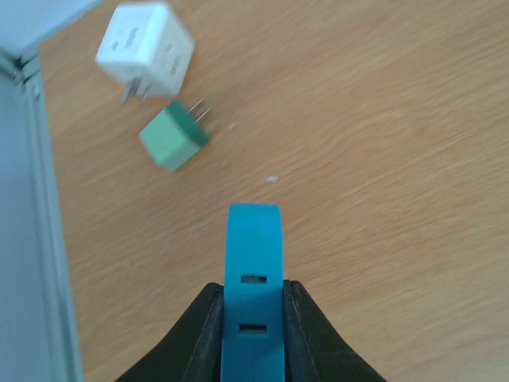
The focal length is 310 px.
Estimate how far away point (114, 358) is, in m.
0.238
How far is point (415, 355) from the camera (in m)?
0.180
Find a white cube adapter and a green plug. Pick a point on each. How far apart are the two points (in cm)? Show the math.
White cube adapter: pixel (147, 47), depth ~ 24.3 cm
Green plug: pixel (173, 137), depth ~ 24.6 cm
Difference in the image plane ~ 7.3 cm
Depth difference = 24.6 - 24.3 = 0.3 cm
Distance = sqrt(difference in the image plane**2 + depth difference**2) = sqrt(7.3**2 + 0.3**2) = 7.3 cm
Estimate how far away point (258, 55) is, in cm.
27.6
